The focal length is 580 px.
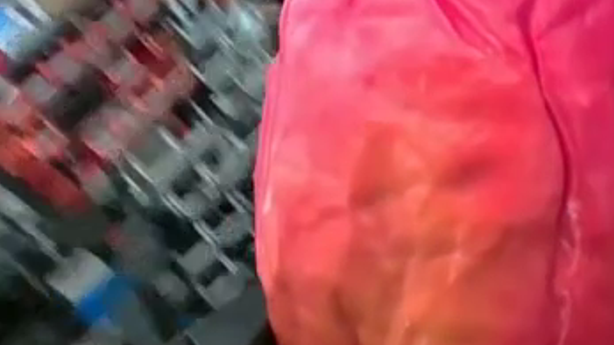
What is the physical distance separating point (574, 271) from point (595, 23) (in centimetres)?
3.0

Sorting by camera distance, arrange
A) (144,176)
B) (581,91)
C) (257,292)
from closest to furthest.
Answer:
(581,91) < (257,292) < (144,176)

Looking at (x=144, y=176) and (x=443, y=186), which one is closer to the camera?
(x=443, y=186)

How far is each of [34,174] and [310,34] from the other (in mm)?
2316

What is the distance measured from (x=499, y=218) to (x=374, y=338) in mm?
21

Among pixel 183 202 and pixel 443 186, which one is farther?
pixel 183 202

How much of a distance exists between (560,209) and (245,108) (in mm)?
2142

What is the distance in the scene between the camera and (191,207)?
2.189 meters

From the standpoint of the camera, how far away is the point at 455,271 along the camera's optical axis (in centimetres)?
6.3

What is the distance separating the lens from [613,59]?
6.5 cm

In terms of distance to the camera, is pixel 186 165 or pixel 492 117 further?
pixel 186 165

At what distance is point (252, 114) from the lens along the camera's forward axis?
218.7 cm

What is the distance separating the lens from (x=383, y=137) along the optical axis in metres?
0.068

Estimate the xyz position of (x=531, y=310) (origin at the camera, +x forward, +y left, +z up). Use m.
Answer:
(0.063, -0.026, -0.016)

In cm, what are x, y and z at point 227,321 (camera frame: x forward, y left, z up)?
(8.0, 1.1, -2.0)

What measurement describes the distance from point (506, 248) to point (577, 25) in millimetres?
28

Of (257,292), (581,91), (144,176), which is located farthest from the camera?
(144,176)

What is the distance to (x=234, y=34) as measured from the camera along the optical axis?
209.2cm

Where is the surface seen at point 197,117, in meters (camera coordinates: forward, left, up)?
(2.147, 0.389, 0.198)

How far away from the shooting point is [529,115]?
6.3 centimetres

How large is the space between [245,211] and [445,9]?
2.154 metres

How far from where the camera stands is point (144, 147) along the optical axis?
6.989 feet

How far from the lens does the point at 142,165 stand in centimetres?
214.0
